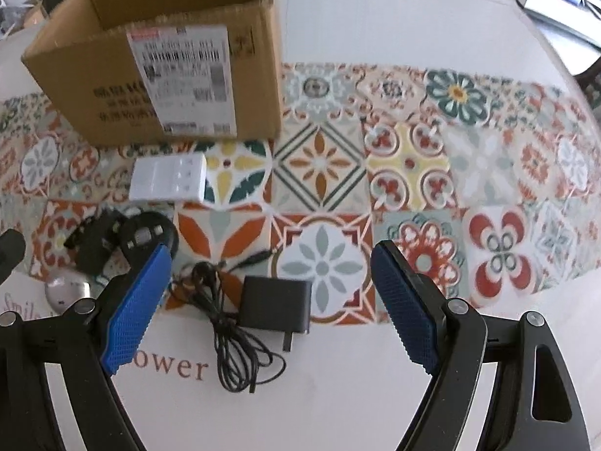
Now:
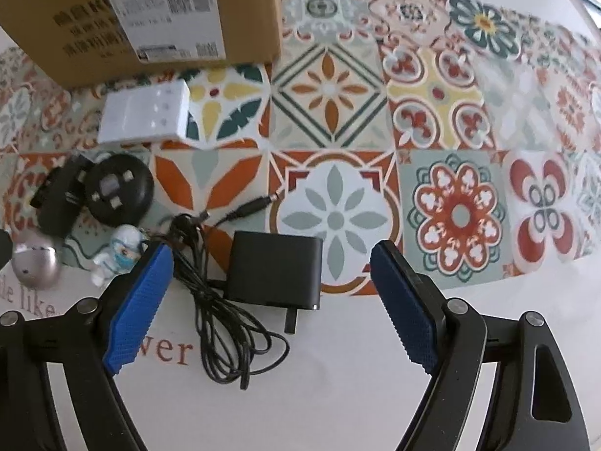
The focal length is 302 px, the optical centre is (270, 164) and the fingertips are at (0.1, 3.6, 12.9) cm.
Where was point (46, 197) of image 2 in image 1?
[79, 241]
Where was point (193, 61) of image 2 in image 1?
[210, 136]
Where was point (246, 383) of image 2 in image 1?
[253, 390]
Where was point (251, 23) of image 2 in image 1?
[258, 111]
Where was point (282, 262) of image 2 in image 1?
[280, 298]
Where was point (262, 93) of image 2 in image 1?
[265, 165]
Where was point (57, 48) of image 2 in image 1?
[92, 113]
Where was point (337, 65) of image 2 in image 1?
[326, 142]
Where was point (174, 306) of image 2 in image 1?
[195, 332]
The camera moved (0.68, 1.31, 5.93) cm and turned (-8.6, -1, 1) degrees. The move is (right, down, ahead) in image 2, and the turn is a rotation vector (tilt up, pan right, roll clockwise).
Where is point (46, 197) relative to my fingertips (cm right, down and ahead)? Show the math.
Same point in image 1: (79, 241)
Lens distortion: too large to triangulate
Estimated depth ≈ 19.4 cm
Right of the camera ≈ -18.1 cm
Down from the camera ≈ 2.7 cm
Offset = (right, down, depth) - fingertips = (-18.1, 2.7, 19.4) - (0.1, 3.6, 12.9) = (-18.2, -0.9, 6.5) cm
Between the fingers? no
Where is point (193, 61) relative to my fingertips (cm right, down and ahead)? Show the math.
Same point in image 1: (210, 136)
Lens distortion: too large to triangulate
Estimated depth ≈ 23.2 cm
Right of the camera ≈ -6.3 cm
Down from the camera ≈ -8.4 cm
Offset = (right, down, depth) - fingertips = (-6.3, -8.4, 23.2) - (0.1, 3.6, 12.9) = (-6.4, -12.0, 10.3) cm
Between the fingers? no
